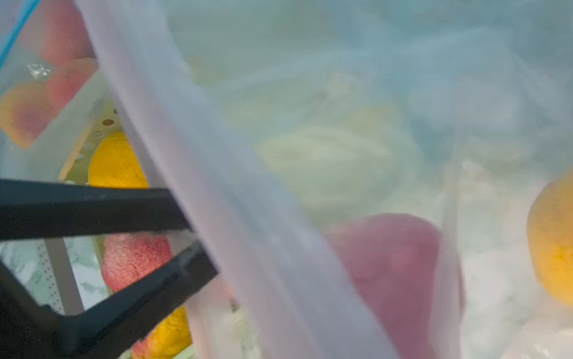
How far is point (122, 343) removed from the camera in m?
0.15

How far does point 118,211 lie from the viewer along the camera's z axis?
0.431 feet

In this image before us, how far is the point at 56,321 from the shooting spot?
5.58 inches

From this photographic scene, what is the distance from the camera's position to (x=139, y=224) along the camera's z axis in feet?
0.44

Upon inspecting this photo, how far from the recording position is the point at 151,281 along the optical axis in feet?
0.48

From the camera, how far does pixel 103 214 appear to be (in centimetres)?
13.0

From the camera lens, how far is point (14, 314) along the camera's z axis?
0.432ft
